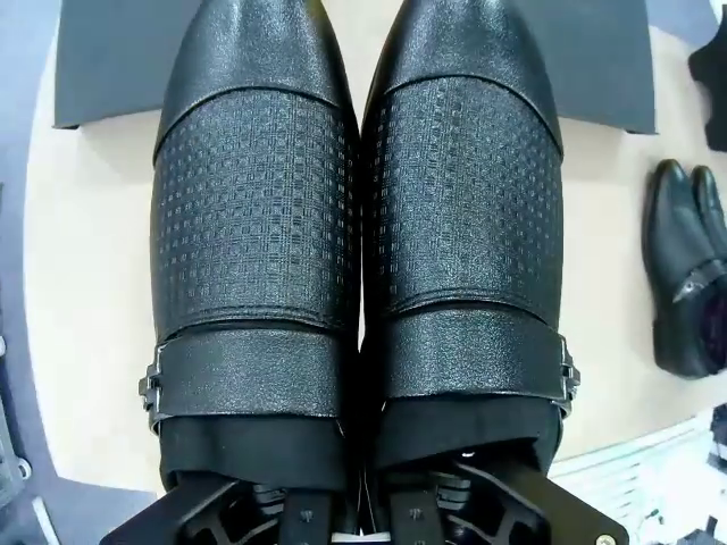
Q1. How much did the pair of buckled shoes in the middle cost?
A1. The photo doesn't show their price, so I can't tell.

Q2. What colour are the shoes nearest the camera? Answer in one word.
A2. Black

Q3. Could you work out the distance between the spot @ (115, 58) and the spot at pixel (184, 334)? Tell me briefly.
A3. Around 30.6 cm, point to point.

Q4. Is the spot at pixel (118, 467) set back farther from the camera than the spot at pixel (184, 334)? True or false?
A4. true

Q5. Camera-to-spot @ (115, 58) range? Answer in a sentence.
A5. Its depth is about 27.0 cm.

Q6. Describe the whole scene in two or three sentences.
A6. A pair of leather shoes with textured panels and buckled straps is seen close up from above, with parts of the gripper at the bottom edge. Behind them is a pale tabletop with a dark, flat-sided object near the top. More dark shoes are at the right side, and a blue-grey floor shows past the table's edge.

